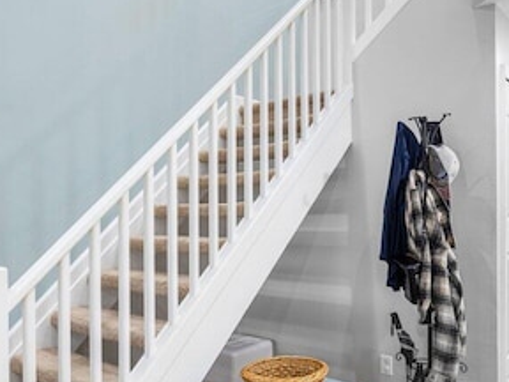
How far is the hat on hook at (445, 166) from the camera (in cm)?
292.8
